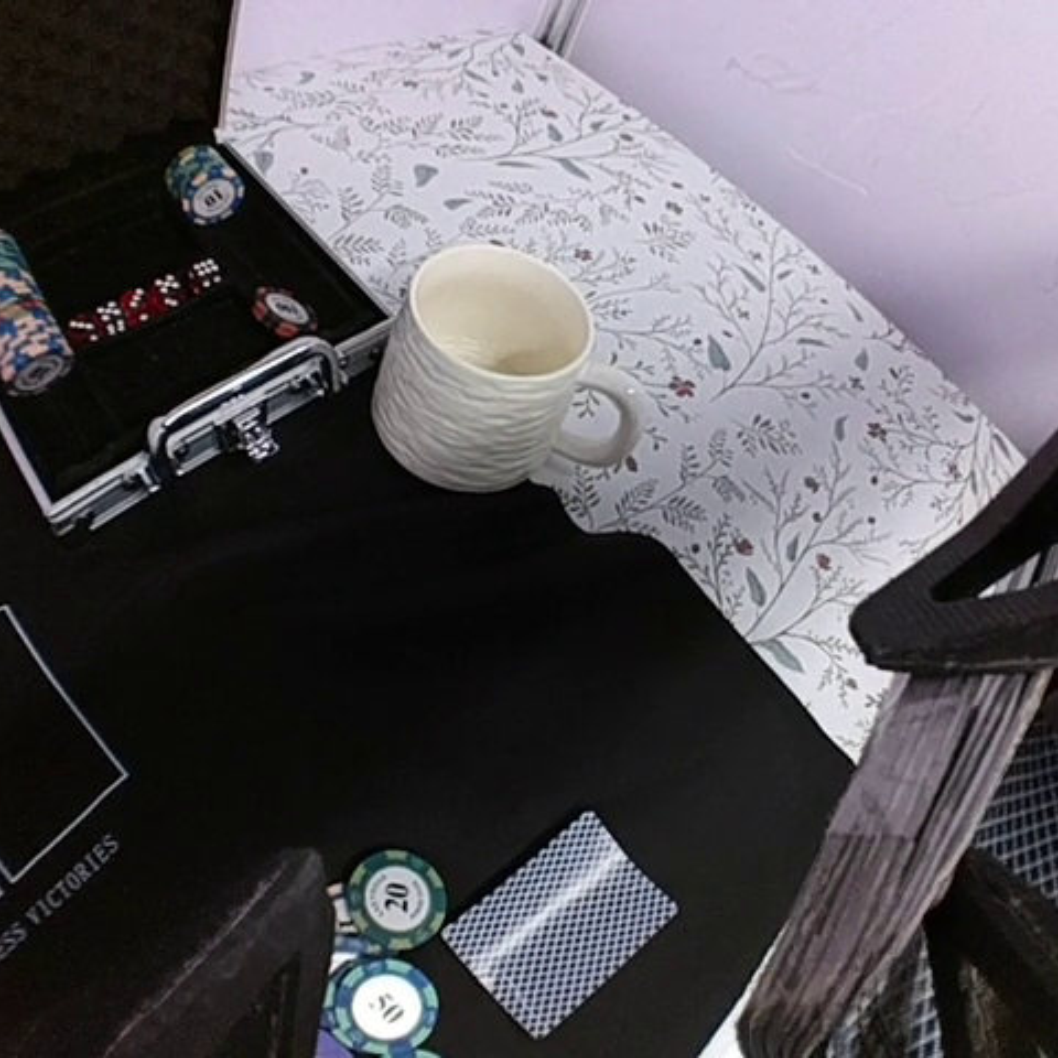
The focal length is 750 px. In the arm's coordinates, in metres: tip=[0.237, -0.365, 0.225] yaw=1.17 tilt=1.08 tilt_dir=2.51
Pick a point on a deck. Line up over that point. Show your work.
Deck: at (911, 849)
Spot straight below the gripper: (420, 930)
Gap right in the image ≈ 0.029 m
Gap up in the image ≈ 0.003 m
Image right, in the arm's axes = (cos(yaw), sin(yaw)) = (cos(1.17), sin(1.17)) = (0.390, 0.921)
Image up, in the arm's axes = (-sin(yaw), cos(yaw)) = (-0.921, 0.390)
Move = gap right × image right + gap up × image up = 0.029 × (0.390, 0.921) + 0.003 × (-0.921, 0.390) = (0.009, 0.028) m
Target = tip + move = (0.237, -0.365) + (0.009, 0.028) = (0.246, -0.337) m
Length of the move = √(0.009² + 0.028²) = 0.029 m
Lined up to begin with (within 0.02 m)? 0.029 ≥ 0.02, so no
